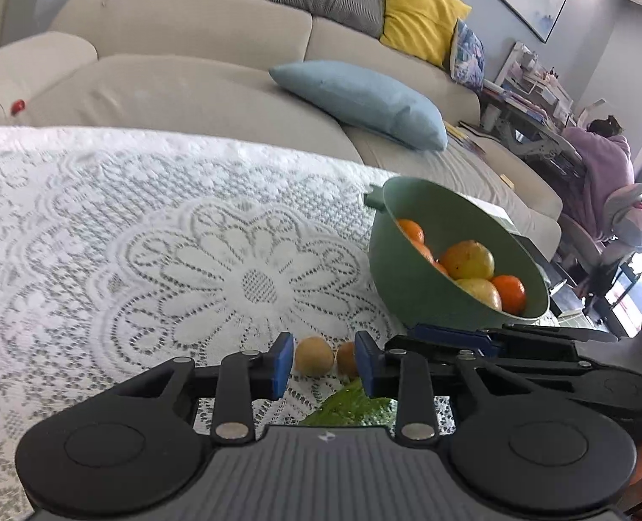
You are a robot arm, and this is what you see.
Which is nearer in depth, the blue cushion located at <362, 99> or the point at <422, 56>?
The blue cushion located at <362, 99>.
500 millimetres — is the green bowl located at <383, 252> closer than that to the camera? Yes or no?
Yes.
Need depth of the point at <189, 194> from the camera.
303 millimetres.
Between the point at <511, 45> and the point at <215, 161>, which is at greater depth?
The point at <511, 45>.
What is the depth value of the point at <262, 57>?
941 millimetres.
